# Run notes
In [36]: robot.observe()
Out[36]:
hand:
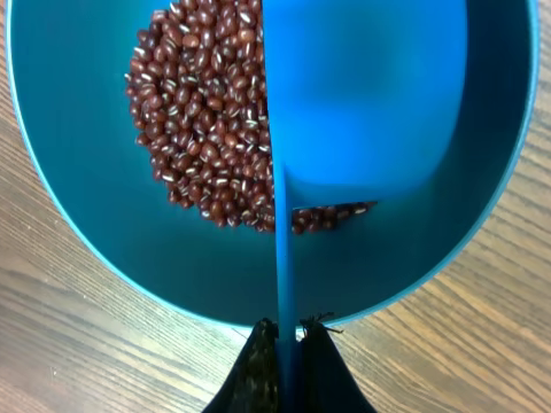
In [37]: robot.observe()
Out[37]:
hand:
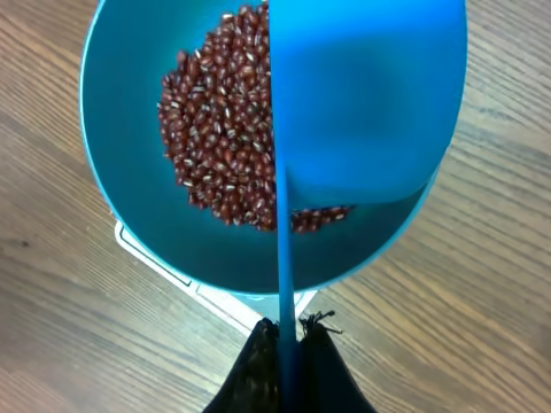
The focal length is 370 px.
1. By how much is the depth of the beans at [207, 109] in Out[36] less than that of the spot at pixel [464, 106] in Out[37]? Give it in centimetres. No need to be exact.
6 cm
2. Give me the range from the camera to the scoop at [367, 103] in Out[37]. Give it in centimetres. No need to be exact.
about 8 cm
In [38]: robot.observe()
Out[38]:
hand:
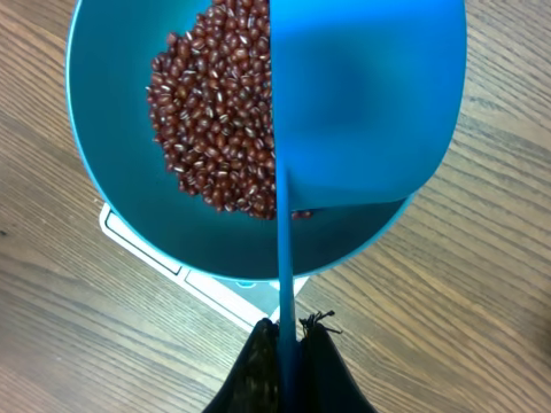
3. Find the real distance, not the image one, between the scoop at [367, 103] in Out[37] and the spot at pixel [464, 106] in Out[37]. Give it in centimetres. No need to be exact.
about 18 cm
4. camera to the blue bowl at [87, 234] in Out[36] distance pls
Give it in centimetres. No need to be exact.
about 14 cm
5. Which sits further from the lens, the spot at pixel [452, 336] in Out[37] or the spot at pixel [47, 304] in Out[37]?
the spot at pixel [47, 304] in Out[37]
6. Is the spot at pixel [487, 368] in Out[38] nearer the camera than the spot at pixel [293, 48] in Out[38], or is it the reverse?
the spot at pixel [293, 48] in Out[38]
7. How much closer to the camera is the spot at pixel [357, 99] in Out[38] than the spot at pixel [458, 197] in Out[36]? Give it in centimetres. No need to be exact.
4 cm
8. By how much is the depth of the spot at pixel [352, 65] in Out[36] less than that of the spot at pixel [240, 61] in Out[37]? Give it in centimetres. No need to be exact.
7 cm
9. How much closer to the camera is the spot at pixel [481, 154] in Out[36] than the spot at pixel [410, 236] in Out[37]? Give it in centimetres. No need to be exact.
14 cm
